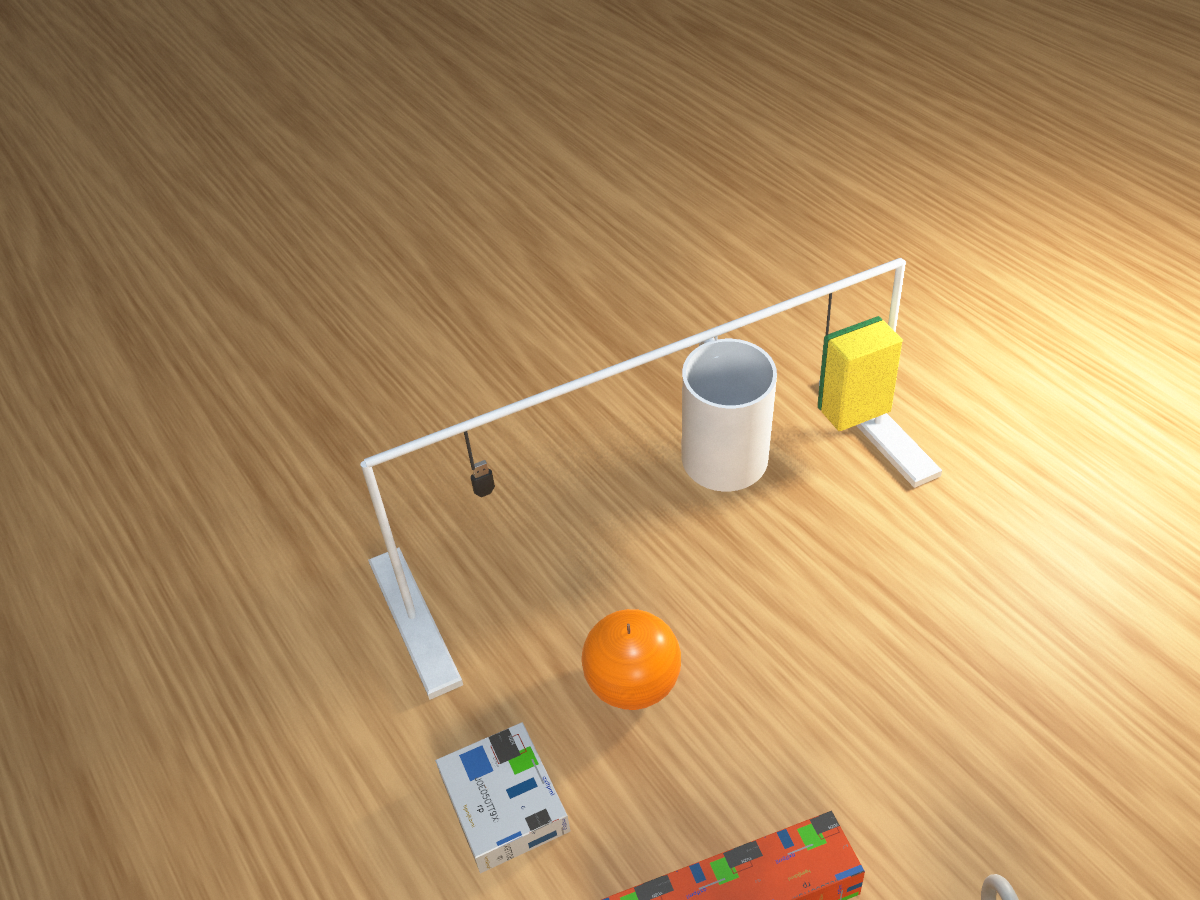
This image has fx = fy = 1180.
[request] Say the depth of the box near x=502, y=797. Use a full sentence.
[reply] The camera depth at the box near x=502, y=797 is 880 mm.
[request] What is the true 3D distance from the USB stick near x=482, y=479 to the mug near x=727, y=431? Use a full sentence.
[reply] The mug near x=727, y=431 lies at a distance from the USB stick near x=482, y=479 of about 199 mm.
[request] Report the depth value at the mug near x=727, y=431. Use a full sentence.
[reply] The depth of the mug near x=727, y=431 is 942 mm.
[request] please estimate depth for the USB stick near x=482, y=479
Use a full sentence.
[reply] The USB stick near x=482, y=479 sits 946 mm from the camera.
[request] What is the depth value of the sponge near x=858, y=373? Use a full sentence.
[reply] The camera sees the sponge near x=858, y=373 at a depth of 1018 mm.
